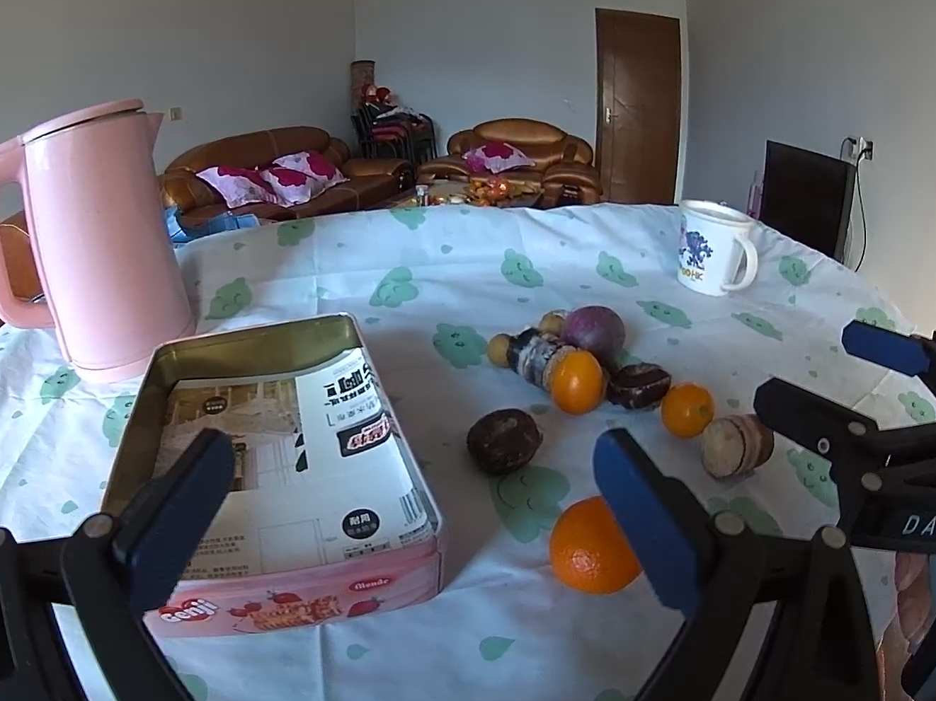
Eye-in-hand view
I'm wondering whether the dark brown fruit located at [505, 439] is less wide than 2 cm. Nope.
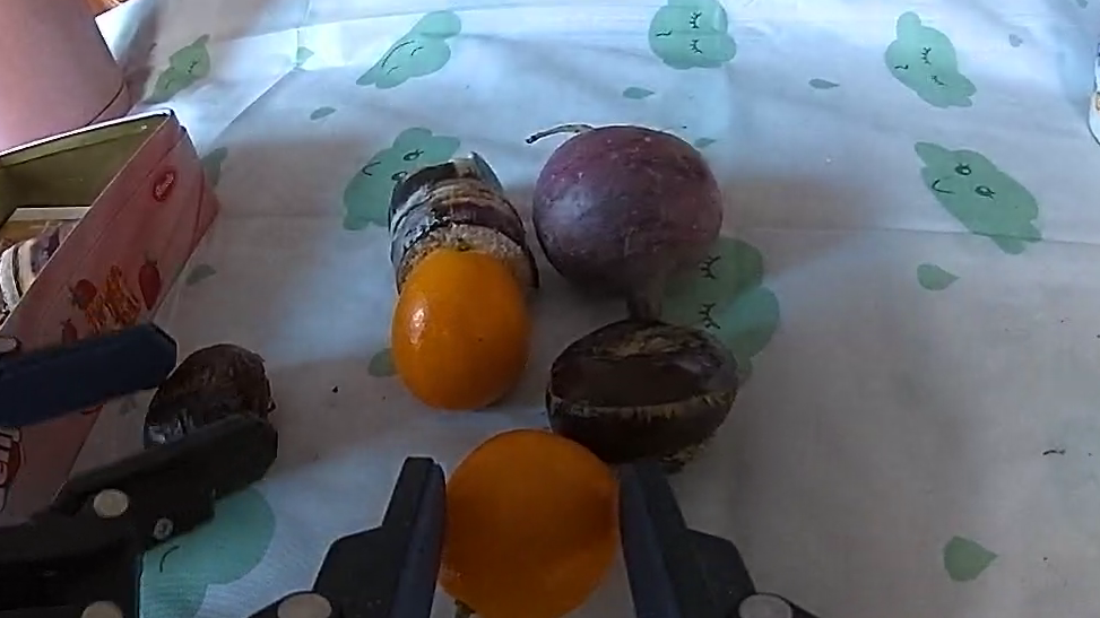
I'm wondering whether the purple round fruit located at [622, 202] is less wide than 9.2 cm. Yep.
